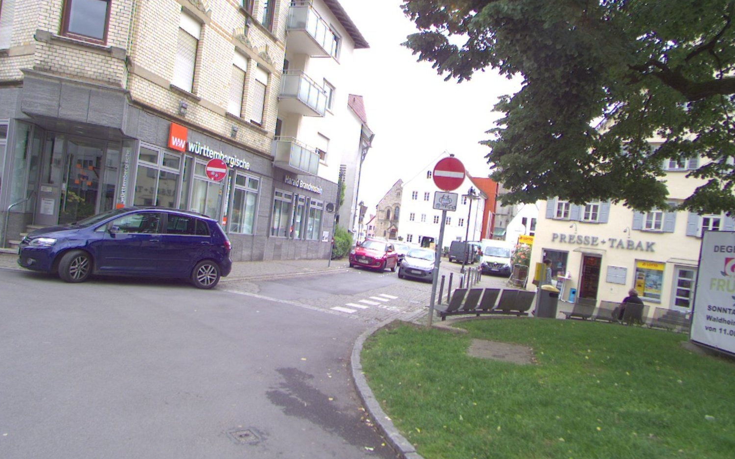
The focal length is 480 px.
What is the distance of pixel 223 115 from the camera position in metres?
15.5

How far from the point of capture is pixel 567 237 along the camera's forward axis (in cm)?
2405

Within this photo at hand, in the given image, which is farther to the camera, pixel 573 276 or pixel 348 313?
pixel 573 276

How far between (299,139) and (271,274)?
8.29 metres

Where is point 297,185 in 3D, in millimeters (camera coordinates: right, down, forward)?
(-3152, -1863, 21307)

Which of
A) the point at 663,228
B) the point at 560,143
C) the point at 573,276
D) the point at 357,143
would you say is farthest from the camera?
the point at 357,143

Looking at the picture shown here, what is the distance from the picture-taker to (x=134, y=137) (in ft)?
38.8

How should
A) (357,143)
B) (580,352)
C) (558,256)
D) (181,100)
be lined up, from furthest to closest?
(357,143) → (558,256) → (181,100) → (580,352)

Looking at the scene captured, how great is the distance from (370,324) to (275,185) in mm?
11492

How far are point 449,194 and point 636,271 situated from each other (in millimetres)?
17291

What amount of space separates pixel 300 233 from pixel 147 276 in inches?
514

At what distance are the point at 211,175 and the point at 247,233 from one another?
209 inches

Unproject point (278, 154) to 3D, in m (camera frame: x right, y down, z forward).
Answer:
(-3.47, -2.81, 18.59)

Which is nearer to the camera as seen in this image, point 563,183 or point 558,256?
point 563,183

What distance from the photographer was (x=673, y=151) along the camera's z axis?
1214cm

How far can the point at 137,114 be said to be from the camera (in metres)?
11.8

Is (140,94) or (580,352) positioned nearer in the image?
(580,352)

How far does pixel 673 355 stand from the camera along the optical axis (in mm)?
7334

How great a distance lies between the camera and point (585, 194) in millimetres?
10651

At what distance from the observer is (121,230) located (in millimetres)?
9078

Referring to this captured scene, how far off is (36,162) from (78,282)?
5.43 metres

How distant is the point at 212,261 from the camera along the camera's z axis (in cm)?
1063

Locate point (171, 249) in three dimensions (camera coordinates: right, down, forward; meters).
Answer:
(-4.06, 0.40, 9.73)
